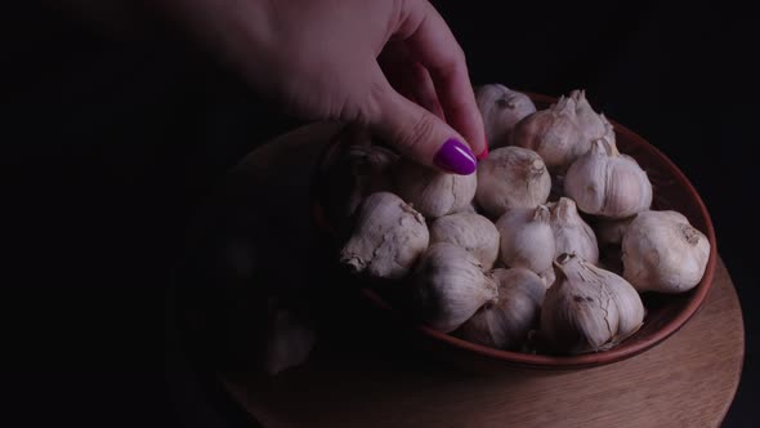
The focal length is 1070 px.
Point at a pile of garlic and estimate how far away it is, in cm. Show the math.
Position in the image: (519, 231)
Edge pixels: (331, 210), (707, 252)
Size in the image = √((707 − 331)² + (252 − 210)²) = 378 px
True size ≈ 19.6 cm
Distance = focal length × true size / size in the image = 1070 × 19.6 / 378 = 55.5 cm
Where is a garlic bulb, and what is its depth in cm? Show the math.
Position in the image: (588, 308)
Edge pixels: (541, 310), (643, 308)
Size in the image = √((643 − 541)² + (310 − 308)²) = 102 px
True size ≈ 4.9 cm
Distance = focal length × true size / size in the image = 1070 × 4.9 / 102 = 51.4 cm
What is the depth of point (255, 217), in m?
0.669
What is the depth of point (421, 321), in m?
0.521
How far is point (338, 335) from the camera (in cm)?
60.0
